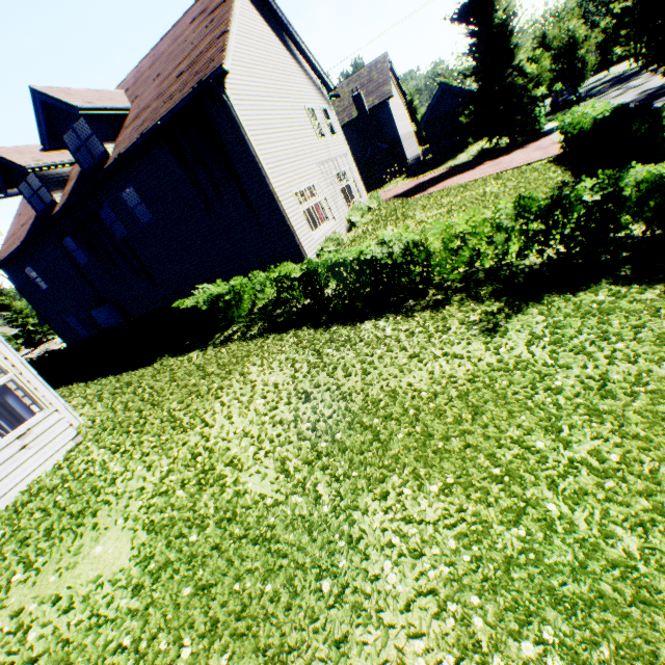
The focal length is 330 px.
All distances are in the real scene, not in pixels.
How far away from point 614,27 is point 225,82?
5257 centimetres

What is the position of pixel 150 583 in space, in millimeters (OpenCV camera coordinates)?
(-2111, 2905, 3850)

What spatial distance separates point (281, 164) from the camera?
13000mm

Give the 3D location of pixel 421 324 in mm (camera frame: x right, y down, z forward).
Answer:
(1862, -163, 6969)

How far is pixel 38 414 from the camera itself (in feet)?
23.2

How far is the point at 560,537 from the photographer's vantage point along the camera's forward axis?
9.53 feet

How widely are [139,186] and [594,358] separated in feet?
54.3

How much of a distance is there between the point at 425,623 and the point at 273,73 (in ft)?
58.5

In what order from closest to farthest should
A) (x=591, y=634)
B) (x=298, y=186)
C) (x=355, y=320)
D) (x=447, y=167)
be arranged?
1. (x=591, y=634)
2. (x=355, y=320)
3. (x=298, y=186)
4. (x=447, y=167)

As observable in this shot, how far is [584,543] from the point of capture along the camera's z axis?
2.82 m

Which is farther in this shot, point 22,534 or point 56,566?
point 22,534

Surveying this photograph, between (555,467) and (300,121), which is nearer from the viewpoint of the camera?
(555,467)

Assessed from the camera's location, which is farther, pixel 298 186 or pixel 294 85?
pixel 294 85

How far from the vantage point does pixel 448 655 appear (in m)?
2.51

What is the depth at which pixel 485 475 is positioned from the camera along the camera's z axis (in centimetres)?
363

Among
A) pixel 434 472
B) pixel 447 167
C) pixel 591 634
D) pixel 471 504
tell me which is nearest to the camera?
pixel 591 634

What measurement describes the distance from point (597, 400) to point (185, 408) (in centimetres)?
721

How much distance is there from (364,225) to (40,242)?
17.7m

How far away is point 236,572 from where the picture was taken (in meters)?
3.63

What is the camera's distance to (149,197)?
1428 cm

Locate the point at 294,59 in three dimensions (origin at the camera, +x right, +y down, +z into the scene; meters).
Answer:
(-1.84, -13.27, 16.17)

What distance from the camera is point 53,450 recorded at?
7102 mm

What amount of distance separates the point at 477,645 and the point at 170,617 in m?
2.94
